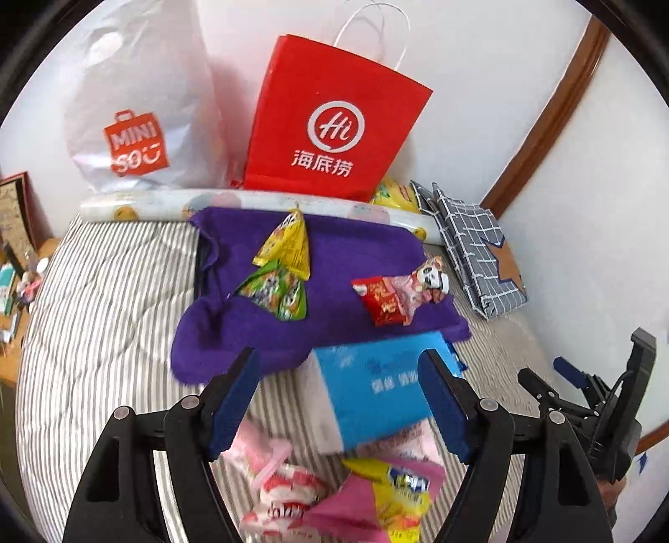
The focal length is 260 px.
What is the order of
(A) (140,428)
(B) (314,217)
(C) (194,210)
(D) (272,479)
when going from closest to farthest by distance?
(A) (140,428)
(D) (272,479)
(C) (194,210)
(B) (314,217)

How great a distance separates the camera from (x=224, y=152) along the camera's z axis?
1.068ft

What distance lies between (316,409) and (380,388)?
56 millimetres

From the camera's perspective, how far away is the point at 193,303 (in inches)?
8.01

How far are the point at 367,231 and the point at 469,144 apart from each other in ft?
1.292

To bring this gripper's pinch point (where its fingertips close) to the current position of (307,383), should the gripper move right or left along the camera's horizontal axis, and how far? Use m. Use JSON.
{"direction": "left", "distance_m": 0.028}

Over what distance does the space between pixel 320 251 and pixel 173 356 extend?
241 millimetres

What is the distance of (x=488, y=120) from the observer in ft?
1.489

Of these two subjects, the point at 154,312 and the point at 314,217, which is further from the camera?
the point at 314,217

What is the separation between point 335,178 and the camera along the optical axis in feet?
1.298

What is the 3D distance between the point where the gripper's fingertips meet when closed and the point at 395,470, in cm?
12.4

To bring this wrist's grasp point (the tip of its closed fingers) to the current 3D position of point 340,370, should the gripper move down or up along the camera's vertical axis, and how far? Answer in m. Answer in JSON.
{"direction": "down", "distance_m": 0.034}

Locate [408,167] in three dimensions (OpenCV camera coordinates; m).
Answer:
(0.159, -0.270, 0.541)

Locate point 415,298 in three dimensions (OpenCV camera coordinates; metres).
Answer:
(0.099, 0.019, 0.326)

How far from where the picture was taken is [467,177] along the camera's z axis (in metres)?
0.601

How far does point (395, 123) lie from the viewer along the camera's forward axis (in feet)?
1.086

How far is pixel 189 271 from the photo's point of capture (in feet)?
0.876

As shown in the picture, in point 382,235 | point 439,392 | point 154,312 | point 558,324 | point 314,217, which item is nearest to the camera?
point 439,392

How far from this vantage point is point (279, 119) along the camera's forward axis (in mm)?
295

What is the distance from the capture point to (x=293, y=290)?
27.4cm

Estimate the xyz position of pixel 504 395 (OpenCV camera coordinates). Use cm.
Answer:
(26.1, 17.7, 31.8)

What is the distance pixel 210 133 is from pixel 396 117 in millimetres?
268

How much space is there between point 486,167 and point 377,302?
566mm

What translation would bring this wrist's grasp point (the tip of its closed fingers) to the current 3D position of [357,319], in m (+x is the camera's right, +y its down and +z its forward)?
(0.022, 0.009, 0.179)

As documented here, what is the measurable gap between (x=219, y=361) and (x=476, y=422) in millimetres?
188

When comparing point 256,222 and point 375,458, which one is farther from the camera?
point 256,222

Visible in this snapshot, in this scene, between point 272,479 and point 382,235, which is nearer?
point 272,479
